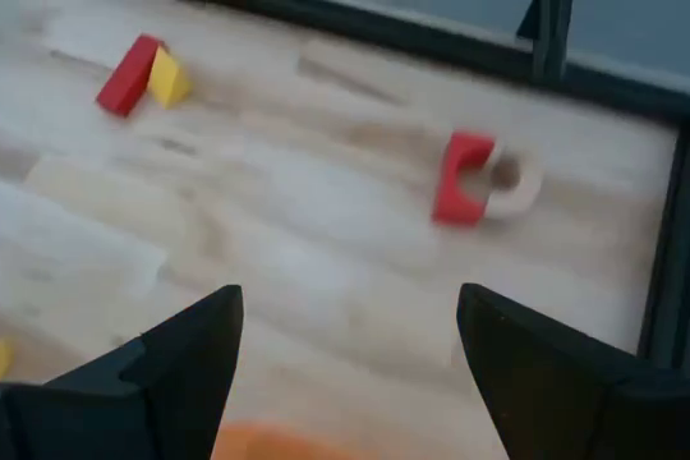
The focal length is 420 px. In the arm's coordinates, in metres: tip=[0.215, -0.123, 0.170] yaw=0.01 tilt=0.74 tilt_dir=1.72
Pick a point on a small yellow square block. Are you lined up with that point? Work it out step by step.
Small yellow square block: at (170, 84)
Spot straight below the gripper: (362, 358)
Error right in the image: about -0.150 m
Error up in the image: about 0.216 m
Image right, in the arm's axes = (cos(yaw), sin(yaw)) = (cos(0.01), sin(0.01)) = (1.000, 0.010)
Image up, in the arm's axes = (-sin(yaw), cos(yaw)) = (-0.010, 1.000)
Move = error right * image right + error up * image up = -0.150 * (1.000, 0.010) + 0.216 * (-0.010, 1.000) = (-0.152, 0.214) m
Goal = tip + move = (0.215, -0.123) + (-0.152, 0.214) = (0.063, 0.091) m
Length of the move = sqrt((-0.152)^2 + 0.214^2) = 0.262 m
Lined up (within 0.02 m)? 0.262 >= 0.02, so no
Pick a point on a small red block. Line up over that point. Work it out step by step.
Small red block: at (119, 96)
Spot straight below the gripper: (362, 358)
Error right in the image: about -0.196 m
Error up in the image: about 0.211 m
Image right, in the arm's axes = (cos(yaw), sin(yaw)) = (cos(0.01), sin(0.01)) = (1.000, 0.010)
Image up, in the arm's axes = (-sin(yaw), cos(yaw)) = (-0.010, 1.000)
Move = error right * image right + error up * image up = -0.196 * (1.000, 0.010) + 0.211 * (-0.010, 1.000) = (-0.198, 0.209) m
Goal = tip + move = (0.215, -0.123) + (-0.198, 0.209) = (0.017, 0.086) m
Length of the move = sqrt((-0.198)^2 + 0.209^2) = 0.288 m
Lined up before the move (within 0.02 m)? 0.288 >= 0.02, so no
